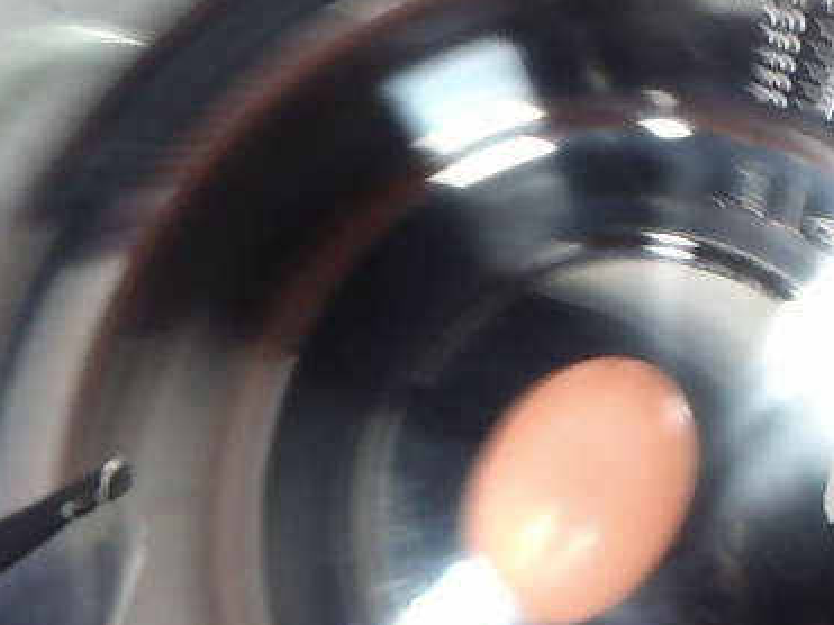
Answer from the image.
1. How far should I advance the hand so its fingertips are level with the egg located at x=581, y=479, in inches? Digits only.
2.4
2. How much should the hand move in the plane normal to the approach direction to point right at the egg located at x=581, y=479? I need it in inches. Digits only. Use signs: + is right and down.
0.7, 1.4
